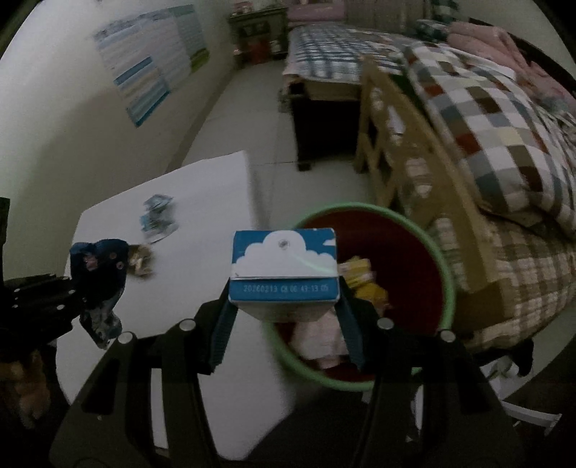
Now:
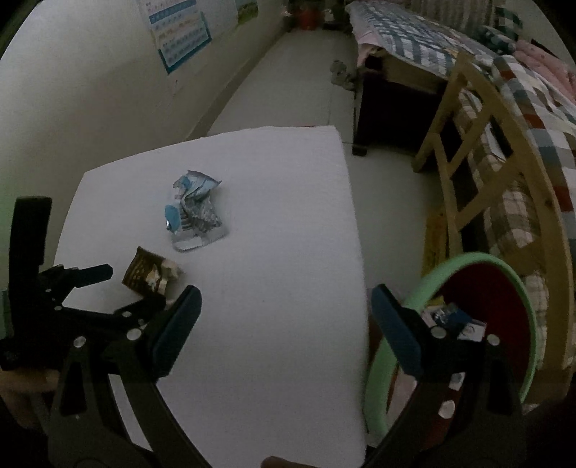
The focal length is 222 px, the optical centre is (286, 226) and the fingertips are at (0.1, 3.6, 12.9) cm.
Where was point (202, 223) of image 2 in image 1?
[162, 223]
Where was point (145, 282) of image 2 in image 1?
[129, 262]
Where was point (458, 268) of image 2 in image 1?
[318, 213]
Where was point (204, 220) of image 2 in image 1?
[163, 221]
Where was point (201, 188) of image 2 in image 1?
[160, 203]
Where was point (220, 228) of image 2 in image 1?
[173, 224]
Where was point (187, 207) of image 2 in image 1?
[152, 215]
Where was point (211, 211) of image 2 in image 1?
[166, 215]
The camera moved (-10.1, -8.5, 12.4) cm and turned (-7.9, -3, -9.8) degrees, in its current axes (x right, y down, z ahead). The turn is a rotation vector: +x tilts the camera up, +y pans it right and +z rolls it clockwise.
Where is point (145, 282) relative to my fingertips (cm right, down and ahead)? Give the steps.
Same point in image 1: (129, 262)
Lens distortion: too large to triangulate
Estimated depth ≈ 19.4 cm
Right of the camera ≈ -14.8 cm
Down from the camera ≈ 5.9 cm
Offset = (right, down, depth) - fingertips = (-14.8, 5.9, 19.4) - (0.1, 3.6, 12.9) = (-14.9, 2.3, 6.5) cm
Would the fingertips close on that exact spot? no
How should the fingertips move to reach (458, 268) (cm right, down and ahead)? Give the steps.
Same point in image 1: (318, 213)
Lens distortion: too large to triangulate
Estimated depth ≈ 15.7 cm
Right of the camera ≈ 15.9 cm
Down from the camera ≈ 3.9 cm
Offset = (right, down, depth) - fingertips = (15.9, 3.9, 15.7) - (0.1, 3.6, 12.9) = (15.8, 0.3, 2.8) cm
Would the fingertips close on that exact spot? no
